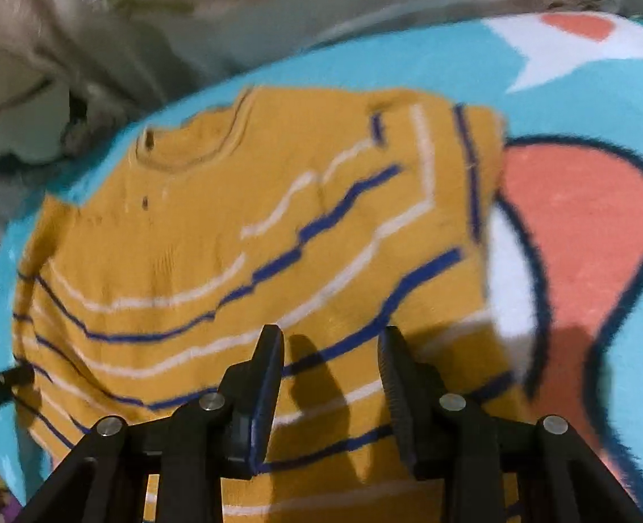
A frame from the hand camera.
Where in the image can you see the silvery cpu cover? I can't see the silvery cpu cover here.
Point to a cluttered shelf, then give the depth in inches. This image doesn't seem to have a cluttered shelf in it.
In this picture, how far from the camera is the spot at column 249, row 233? approx. 7.1 inches
